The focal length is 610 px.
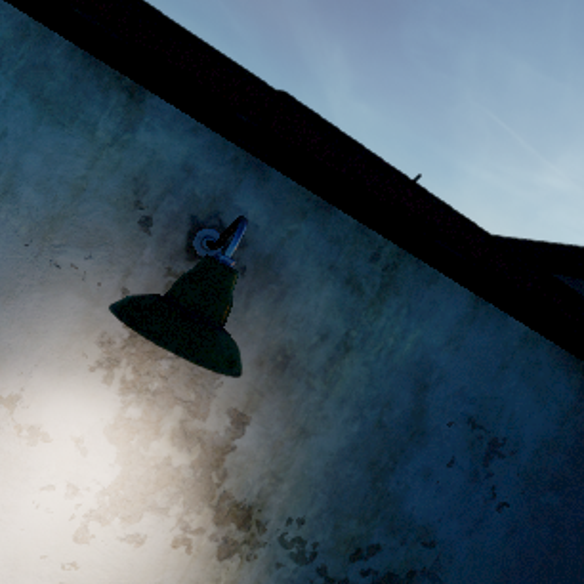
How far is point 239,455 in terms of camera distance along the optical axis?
2.65m

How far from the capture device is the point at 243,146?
2.39m

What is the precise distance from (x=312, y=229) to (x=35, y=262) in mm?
1049

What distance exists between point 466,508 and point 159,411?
152cm

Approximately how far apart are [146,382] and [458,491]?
154cm

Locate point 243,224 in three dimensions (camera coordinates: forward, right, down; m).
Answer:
(2.02, -0.15, -0.23)

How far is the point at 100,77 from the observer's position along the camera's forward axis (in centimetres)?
228

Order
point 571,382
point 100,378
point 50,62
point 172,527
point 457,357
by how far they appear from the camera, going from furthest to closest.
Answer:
point 571,382 > point 457,357 > point 172,527 > point 100,378 > point 50,62

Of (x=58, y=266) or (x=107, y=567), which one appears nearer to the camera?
(x=58, y=266)

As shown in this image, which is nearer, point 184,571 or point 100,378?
point 100,378

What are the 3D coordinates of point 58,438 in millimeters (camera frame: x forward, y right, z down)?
(2467, -849, 519)

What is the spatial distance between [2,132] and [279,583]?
211 cm

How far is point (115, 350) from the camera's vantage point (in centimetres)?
246

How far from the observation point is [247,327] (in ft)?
8.44

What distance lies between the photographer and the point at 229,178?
245cm

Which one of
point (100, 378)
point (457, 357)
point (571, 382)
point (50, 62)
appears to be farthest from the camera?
point (571, 382)

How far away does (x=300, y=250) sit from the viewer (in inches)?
101

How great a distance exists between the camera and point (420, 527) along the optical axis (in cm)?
293

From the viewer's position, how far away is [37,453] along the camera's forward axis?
246cm

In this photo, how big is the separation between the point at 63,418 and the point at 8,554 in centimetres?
51

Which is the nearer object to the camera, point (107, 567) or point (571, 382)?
point (107, 567)

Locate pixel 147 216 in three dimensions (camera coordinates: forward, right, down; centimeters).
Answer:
(240, -54, -30)

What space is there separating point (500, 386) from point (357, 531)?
0.93m
